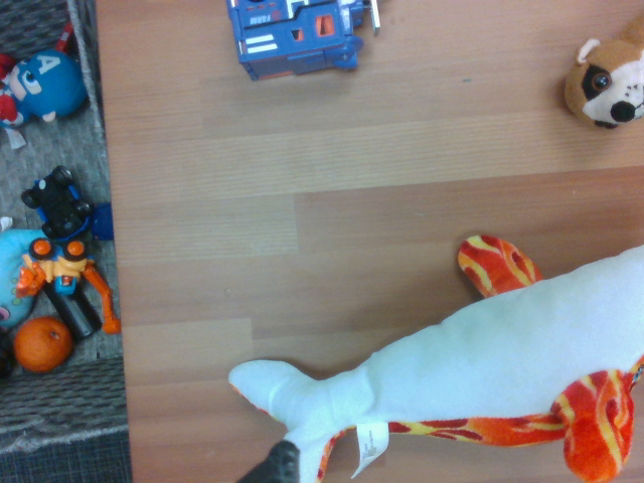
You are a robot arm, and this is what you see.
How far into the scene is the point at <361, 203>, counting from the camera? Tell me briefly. I'd say 43.3 cm.
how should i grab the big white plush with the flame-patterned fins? squeeze gently around its narrow part near the tail
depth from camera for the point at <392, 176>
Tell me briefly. Looks like 43.2 cm.
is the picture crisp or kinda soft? a bit soft and grainy
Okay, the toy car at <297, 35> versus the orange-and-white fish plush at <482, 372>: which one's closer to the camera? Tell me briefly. the orange-and-white fish plush
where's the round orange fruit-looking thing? it's in the woven basket on the left, with some other toys.
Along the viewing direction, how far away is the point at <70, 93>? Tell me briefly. Somewhere near 79.7 cm.
